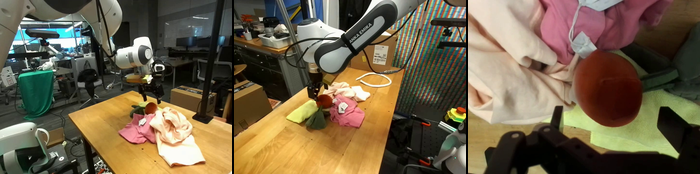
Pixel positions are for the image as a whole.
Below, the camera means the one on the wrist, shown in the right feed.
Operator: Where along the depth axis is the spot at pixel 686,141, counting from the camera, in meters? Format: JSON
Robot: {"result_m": 0.10}
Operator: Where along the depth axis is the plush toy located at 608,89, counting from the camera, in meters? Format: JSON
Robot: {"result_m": 0.16}
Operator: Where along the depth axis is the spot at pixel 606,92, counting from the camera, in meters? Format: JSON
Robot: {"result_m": 0.16}
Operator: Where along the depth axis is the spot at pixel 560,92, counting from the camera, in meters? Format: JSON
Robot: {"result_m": 0.20}
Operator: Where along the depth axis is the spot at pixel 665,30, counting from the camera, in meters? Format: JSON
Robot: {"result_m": 0.22}
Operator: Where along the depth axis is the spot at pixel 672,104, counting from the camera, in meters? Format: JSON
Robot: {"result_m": 0.20}
